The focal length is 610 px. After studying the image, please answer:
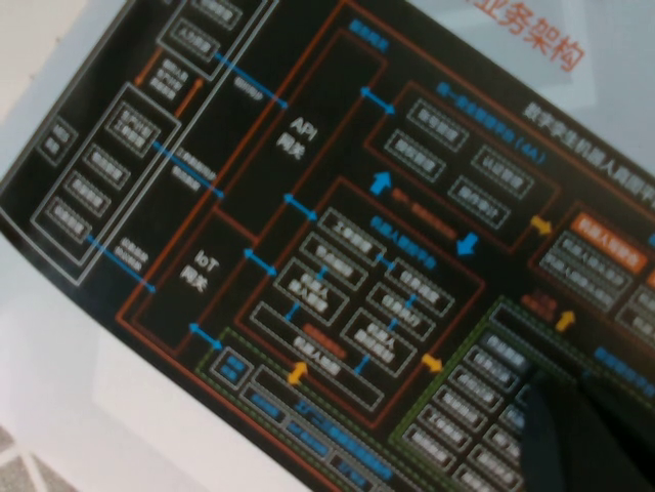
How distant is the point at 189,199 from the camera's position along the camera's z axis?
0.452ft

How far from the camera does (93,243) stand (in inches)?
5.56

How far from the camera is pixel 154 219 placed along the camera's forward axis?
0.139 meters

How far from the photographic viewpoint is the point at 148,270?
0.138m

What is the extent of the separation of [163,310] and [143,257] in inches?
0.50

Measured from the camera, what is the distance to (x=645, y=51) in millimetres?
126

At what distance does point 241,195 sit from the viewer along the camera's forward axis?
13.6cm

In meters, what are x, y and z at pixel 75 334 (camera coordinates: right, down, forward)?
(-0.056, 0.017, 0.141)

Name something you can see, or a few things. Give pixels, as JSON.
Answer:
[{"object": "diagram", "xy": [307, 204]}]

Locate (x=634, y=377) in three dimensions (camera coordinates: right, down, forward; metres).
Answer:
(0.061, 0.022, 0.121)

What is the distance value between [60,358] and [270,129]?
71mm

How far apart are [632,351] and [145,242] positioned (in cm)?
10.4

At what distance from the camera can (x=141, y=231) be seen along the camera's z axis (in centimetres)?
13.9

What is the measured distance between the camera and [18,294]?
0.475 ft
